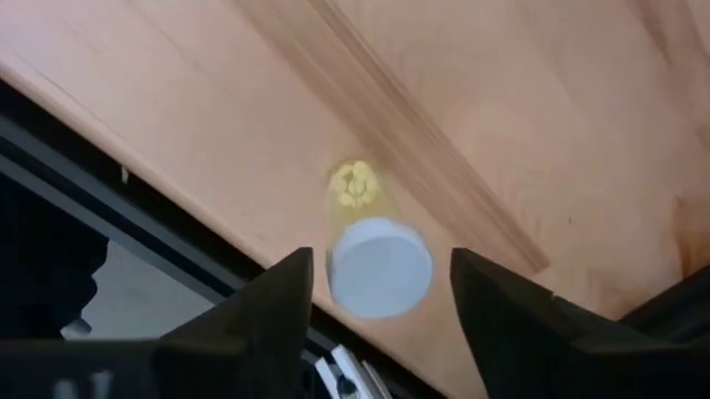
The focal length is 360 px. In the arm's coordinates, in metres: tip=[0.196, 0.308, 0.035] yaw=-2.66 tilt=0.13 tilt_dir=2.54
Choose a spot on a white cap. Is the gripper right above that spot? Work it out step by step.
White cap: at (381, 270)
Spot straight below the gripper: (389, 261)
Error right in the picture ≈ -0.006 m
Error up in the picture ≈ 0.011 m (measured parallel to the ground, though from here the point appears below the landing spot)
Picture right, in the arm's axes = (cos(yaw), sin(yaw)) = (cos(-2.66), sin(-2.66)) = (-0.886, -0.463)
Picture up, in the arm's axes = (-sin(yaw), cos(yaw)) = (0.463, -0.886)
Move = error right × picture right + error up × picture up = -0.006 × (-0.886, -0.463) + 0.011 × (0.463, -0.886) = (0.010, -0.007) m
Target = tip + move = (0.196, 0.308) + (0.010, -0.007) = (0.206, 0.301) m
Length of the move = √(0.010² + (-0.007)²) = 0.012 m
Lined up (within 0.02 m)? 0.012 < 0.02, so yes
